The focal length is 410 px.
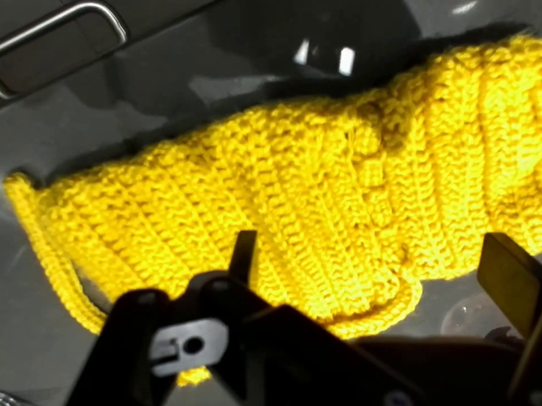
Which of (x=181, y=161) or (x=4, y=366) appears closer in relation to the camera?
(x=181, y=161)

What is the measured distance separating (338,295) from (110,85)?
0.178m

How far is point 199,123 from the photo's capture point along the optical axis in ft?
0.694

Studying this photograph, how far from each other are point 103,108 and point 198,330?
0.135 meters

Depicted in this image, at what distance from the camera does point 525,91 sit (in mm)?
201

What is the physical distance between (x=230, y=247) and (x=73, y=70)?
0.117 metres

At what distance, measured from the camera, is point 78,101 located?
201 millimetres

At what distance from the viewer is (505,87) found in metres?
0.195

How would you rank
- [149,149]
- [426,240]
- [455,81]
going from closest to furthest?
1. [455,81]
2. [149,149]
3. [426,240]

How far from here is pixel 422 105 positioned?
20.0 cm

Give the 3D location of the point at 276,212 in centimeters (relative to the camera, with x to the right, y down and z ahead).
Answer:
(0.3, 0.5, 21.5)

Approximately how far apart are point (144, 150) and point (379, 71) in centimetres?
12.5

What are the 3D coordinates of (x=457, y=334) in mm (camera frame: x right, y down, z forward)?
(151, 107, 328)

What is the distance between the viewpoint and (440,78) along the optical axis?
0.623 feet

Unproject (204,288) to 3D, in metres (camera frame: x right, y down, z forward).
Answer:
(-0.018, 0.024, 0.115)

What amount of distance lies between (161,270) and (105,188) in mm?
58

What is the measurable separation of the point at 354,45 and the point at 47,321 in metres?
0.254

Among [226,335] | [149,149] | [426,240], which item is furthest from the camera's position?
[426,240]

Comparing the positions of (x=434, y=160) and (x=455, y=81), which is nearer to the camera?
(x=455, y=81)

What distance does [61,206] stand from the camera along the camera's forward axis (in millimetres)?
211

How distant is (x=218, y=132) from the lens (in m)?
0.203

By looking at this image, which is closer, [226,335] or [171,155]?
[226,335]

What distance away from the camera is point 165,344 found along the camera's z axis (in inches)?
4.20
